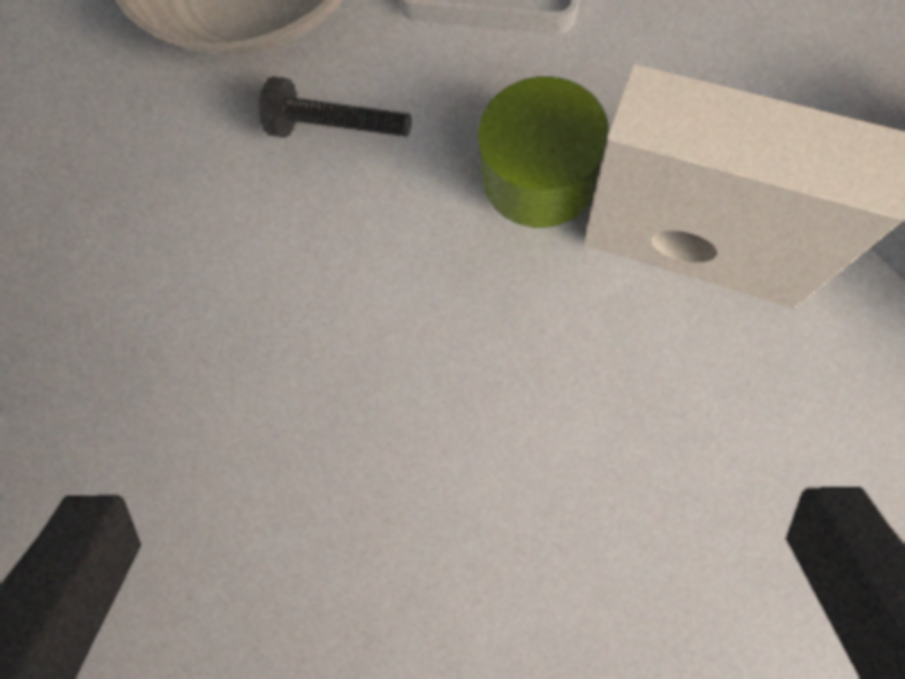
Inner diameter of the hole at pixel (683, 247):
2.3 centimeters
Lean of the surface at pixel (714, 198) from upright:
0 degrees
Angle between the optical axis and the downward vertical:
17 degrees
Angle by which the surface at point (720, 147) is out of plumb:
90 degrees
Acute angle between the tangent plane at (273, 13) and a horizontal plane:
0 degrees
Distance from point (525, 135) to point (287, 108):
10.1 centimeters
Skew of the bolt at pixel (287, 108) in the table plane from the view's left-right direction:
12 degrees
